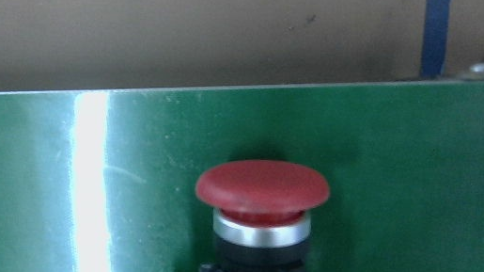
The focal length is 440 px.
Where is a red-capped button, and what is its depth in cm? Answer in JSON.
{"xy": [259, 193], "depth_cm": 13.0}
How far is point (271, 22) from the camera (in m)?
0.209
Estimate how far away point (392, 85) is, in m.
0.139
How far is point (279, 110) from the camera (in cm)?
14.6
